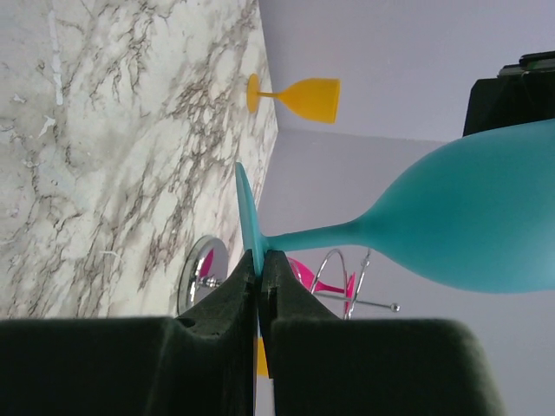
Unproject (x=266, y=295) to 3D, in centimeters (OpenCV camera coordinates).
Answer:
(-0.3, 2.3, 9.0)

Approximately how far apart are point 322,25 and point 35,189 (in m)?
0.62

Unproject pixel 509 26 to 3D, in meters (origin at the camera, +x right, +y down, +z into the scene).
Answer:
(0.416, -0.331, 0.609)

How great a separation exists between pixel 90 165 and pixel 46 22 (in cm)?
10.7

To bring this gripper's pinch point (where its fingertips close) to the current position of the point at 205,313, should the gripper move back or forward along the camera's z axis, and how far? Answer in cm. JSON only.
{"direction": "back", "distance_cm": 7.2}

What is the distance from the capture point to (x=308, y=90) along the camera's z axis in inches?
24.36

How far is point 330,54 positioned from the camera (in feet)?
2.40

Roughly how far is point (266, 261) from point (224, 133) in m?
0.47

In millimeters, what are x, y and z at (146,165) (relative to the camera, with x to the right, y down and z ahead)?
(-143, -48, 366)

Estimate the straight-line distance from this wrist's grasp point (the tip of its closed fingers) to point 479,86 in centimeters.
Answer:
18.3

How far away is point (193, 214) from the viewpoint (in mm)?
496

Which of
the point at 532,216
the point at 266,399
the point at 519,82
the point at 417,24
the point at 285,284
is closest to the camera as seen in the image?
the point at 266,399

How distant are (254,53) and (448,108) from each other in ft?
1.54

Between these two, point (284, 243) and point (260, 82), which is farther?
point (260, 82)

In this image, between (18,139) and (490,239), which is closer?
(490,239)

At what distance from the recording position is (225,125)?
0.56 m

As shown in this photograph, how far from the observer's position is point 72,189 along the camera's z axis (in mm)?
274

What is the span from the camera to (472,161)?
0.14 m

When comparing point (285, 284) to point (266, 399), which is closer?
point (266, 399)

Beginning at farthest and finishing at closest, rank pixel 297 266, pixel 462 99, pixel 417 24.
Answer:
pixel 462 99 → pixel 417 24 → pixel 297 266

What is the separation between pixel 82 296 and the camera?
0.991 ft

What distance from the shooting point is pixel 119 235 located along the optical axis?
0.34 metres

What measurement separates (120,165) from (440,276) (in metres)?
0.29

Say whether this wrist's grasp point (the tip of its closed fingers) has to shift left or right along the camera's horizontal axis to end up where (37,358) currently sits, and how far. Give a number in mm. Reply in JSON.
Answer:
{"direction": "left", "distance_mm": 16}

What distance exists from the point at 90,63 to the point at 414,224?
0.904 ft

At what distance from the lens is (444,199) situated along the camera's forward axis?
138 mm

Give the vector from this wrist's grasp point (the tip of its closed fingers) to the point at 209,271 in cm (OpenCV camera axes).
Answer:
(-10.2, 7.8, 38.2)
